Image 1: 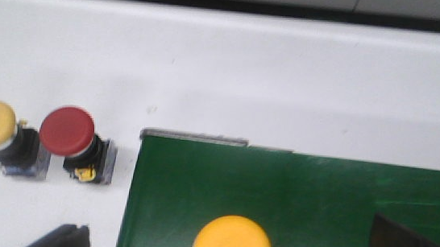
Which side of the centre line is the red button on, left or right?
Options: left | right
left
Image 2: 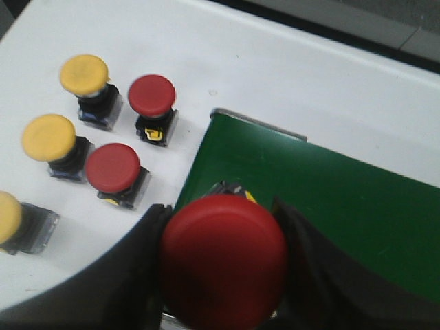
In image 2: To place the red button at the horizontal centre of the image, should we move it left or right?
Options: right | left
right
